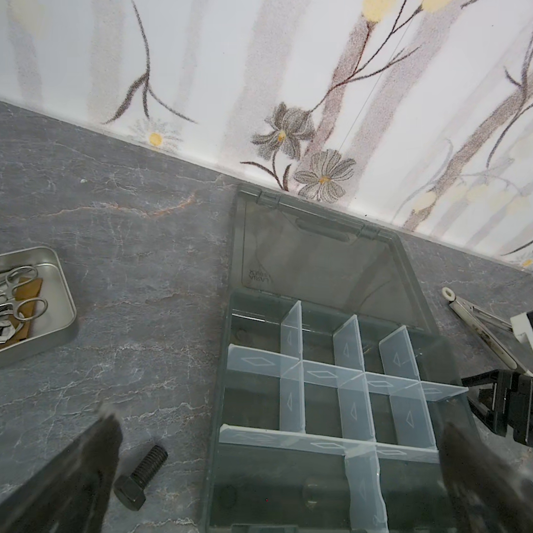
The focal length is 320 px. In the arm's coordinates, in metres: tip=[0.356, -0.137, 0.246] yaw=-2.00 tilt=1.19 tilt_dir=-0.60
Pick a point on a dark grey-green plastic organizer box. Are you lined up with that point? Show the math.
Dark grey-green plastic organizer box: at (339, 391)
Where the gripper would land if lowered straight down: (161, 502)
Offset right in the picture ≈ 0.174 m
Offset up in the picture ≈ 0.097 m
Picture right, in the arm's axes = (cos(yaw), sin(yaw)) = (cos(-2.00), sin(-2.00)) = (-0.416, -0.909)
Picture up, in the arm's axes = (-sin(yaw), cos(yaw)) = (0.909, -0.416)
Move = offset right * picture right + offset up * picture up = 0.174 * (-0.416, -0.909) + 0.097 * (0.909, -0.416) = (0.016, -0.199) m
Goal = tip + move = (0.356, -0.137) + (0.016, -0.199) = (0.372, -0.336) m
Length of the move = sqrt(0.016^2 + (-0.199)^2) = 0.200 m
Lined up (within 0.02 m)? 0.200 >= 0.02, so no
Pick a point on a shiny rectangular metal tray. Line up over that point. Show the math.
Shiny rectangular metal tray: at (60, 324)
Where the gripper would land if lowered straight down: (161, 502)
Offset right in the picture ≈ -0.119 m
Offset up in the picture ≈ 0.125 m
Picture right, in the arm's axes = (cos(yaw), sin(yaw)) = (cos(-2.00), sin(-2.00)) = (-0.416, -0.909)
Picture up, in the arm's axes = (-sin(yaw), cos(yaw)) = (0.909, -0.416)
Move = offset right * picture right + offset up * picture up = -0.119 * (-0.416, -0.909) + 0.125 * (0.909, -0.416) = (0.163, 0.056) m
Goal = tip + move = (0.356, -0.137) + (0.163, 0.056) = (0.519, -0.081) m
Length of the move = sqrt(0.163^2 + 0.056^2) = 0.172 m
Lined up already (within 0.02 m)? 0.172 >= 0.02, so no
